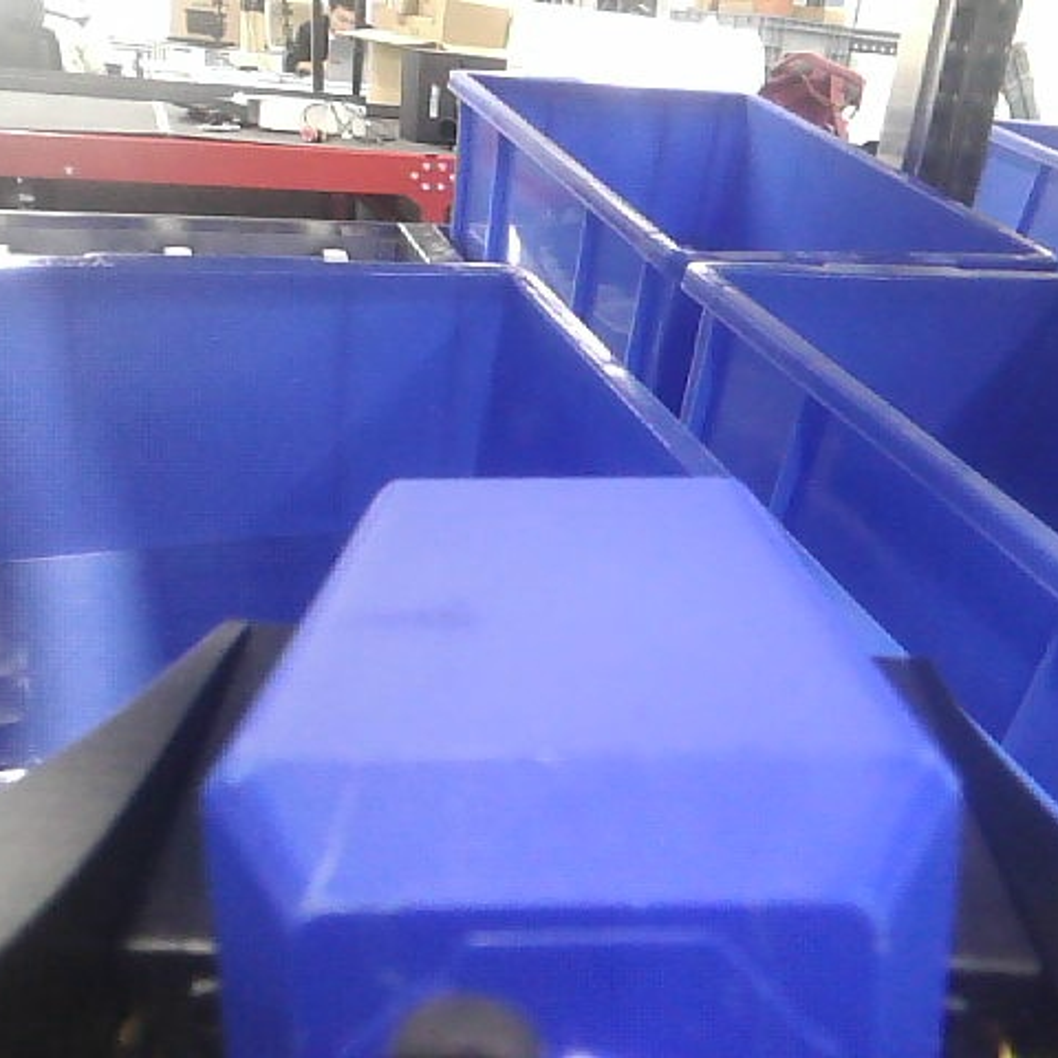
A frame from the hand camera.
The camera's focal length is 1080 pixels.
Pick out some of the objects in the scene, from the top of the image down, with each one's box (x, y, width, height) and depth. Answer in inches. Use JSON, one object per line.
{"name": "blue plastic bin", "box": [452, 73, 602, 337], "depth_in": 30.4}
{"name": "blue plastic bin", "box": [205, 478, 754, 580], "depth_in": 2.7}

